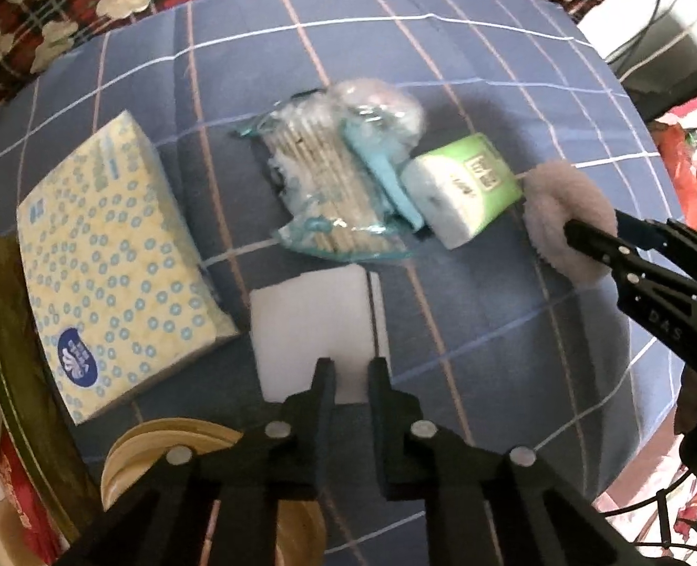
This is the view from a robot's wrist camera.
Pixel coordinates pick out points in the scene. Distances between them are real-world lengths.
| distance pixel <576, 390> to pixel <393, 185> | 19.9cm |
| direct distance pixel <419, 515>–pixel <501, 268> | 16.7cm |
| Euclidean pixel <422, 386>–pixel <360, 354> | 6.7cm |
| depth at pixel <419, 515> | 15.9cm |
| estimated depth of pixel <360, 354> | 12.6cm |
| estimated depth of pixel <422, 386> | 17.2cm |
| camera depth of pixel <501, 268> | 19.1cm |
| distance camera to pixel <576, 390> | 18.6cm |
